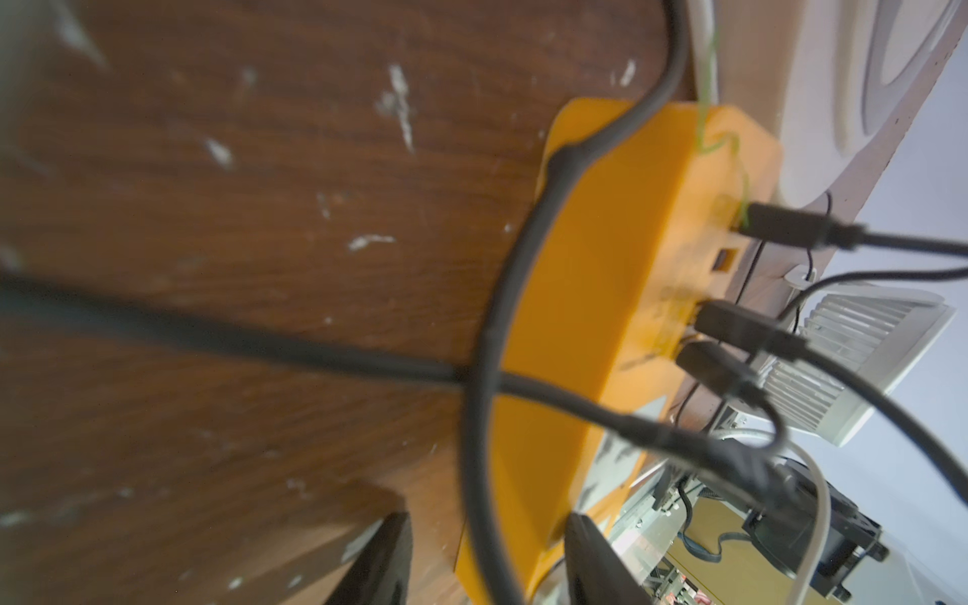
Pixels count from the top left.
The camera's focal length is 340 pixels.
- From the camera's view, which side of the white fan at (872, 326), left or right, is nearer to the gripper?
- left
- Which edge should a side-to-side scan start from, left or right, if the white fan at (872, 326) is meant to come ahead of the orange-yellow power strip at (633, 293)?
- right
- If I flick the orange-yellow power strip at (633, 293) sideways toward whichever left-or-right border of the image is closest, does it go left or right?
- right
